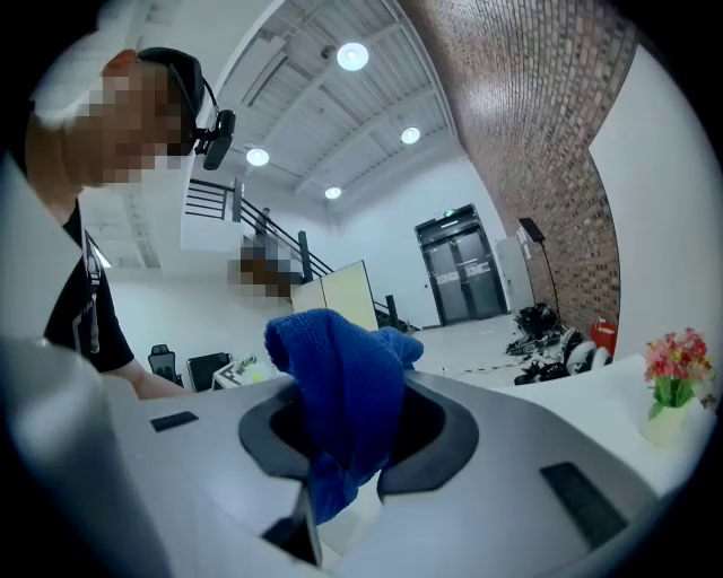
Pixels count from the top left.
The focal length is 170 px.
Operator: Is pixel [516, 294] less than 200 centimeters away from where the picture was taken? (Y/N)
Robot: N
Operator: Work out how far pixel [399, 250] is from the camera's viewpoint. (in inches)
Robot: about 227.6 inches
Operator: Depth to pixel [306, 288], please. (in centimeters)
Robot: about 333.8 centimeters
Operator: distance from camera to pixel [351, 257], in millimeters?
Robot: about 6886 millimeters
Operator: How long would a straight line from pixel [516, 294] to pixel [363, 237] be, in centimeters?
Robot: about 532.0 centimeters
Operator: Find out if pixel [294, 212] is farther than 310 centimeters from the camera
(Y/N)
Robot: Y
